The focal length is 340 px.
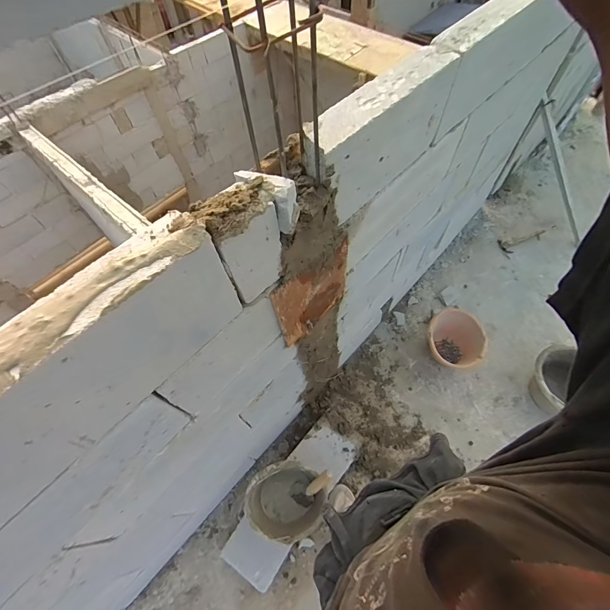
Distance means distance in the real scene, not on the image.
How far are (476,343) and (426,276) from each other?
50.1 centimetres

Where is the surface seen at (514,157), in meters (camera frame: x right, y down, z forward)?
(1.326, -0.941, 2.072)

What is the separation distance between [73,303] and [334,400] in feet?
4.379

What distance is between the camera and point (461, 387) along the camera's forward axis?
5.108 feet

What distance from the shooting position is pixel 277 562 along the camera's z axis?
126.8 centimetres

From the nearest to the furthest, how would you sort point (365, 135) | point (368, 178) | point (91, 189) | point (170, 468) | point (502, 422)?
1. point (365, 135)
2. point (368, 178)
3. point (170, 468)
4. point (502, 422)
5. point (91, 189)

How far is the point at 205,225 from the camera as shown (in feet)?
1.403

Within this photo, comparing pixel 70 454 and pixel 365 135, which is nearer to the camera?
pixel 70 454

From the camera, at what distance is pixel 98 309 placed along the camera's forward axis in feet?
1.222

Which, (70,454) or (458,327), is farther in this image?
(458,327)

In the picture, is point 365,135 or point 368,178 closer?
point 365,135

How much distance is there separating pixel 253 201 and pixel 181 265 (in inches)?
5.23

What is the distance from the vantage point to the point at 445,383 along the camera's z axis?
1565 millimetres

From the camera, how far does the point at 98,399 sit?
44.9 cm

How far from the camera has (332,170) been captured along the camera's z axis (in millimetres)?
518

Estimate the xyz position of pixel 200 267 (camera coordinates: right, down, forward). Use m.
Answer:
(-0.137, -0.051, 0.446)

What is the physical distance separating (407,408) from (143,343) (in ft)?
4.371

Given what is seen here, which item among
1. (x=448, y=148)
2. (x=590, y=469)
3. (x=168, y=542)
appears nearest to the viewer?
(x=590, y=469)

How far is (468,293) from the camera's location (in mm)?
1845

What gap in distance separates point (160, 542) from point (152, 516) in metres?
0.318

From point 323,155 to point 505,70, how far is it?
2.341 ft

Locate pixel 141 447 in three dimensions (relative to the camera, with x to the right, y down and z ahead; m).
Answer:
(-0.291, 0.252, 0.620)

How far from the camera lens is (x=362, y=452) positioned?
4.608ft
